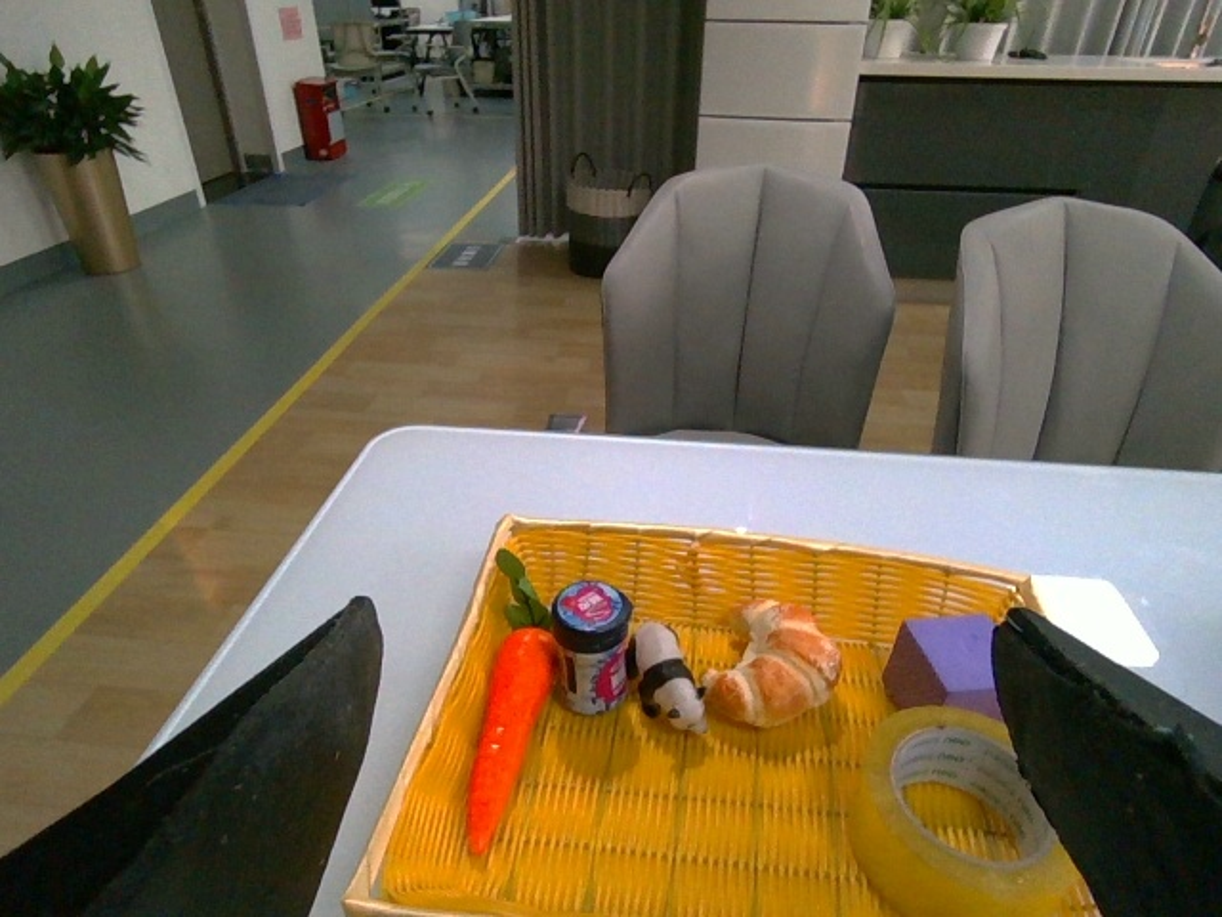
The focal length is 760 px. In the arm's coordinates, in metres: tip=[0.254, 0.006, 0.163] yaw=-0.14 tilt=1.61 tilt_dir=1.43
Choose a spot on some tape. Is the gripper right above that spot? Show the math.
Tape: at (955, 812)
Going straight down, the gripper lands: below the picture
Offset right in the picture ≈ 0.202 m
Offset up in the picture ≈ 0.216 m
Picture right, in the arm's axes = (cos(yaw), sin(yaw)) = (cos(-0.14), sin(-0.14)) = (0.990, -0.140)
Picture up, in the arm's axes = (-sin(yaw), cos(yaw)) = (0.140, 0.990)
Move = offset right · picture right + offset up · picture up = 0.202 · (0.990, -0.140) + 0.216 · (0.140, 0.990) = (0.230, 0.186) m
Target = tip + move = (0.254, 0.006) + (0.230, 0.186) = (0.484, 0.192) m
Length of the move = √(0.230² + 0.186²) = 0.296 m
Lined up (within 0.02 m)? 0.296 ≥ 0.02, so no
